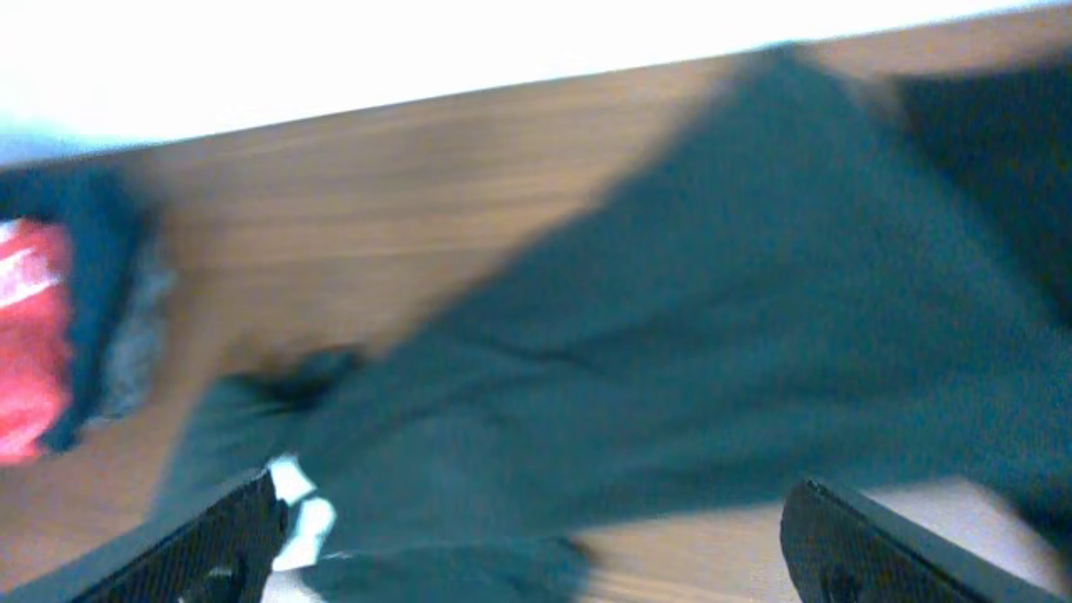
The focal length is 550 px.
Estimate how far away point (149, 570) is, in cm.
6.4
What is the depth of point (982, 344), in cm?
32.2
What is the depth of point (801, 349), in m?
0.36
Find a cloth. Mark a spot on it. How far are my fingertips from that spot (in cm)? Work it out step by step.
Where the fingertips would meet: at (530, 499), depth ≈ 9.5 cm
Cloth: at (36, 250), depth ≈ 49.1 cm
Ahead = object depth - fingertip depth = 49.1 - 9.5 = 39.6 cm
Right of the fingertips ≈ -45.2 cm
Down from the fingertips ≈ -8.0 cm
Straight-line distance = sqrt(ahead^2 + right^2 + down^2) = sqrt(39.6^2 + (-45.2)^2 + (-8.0)^2) = 60.6 cm
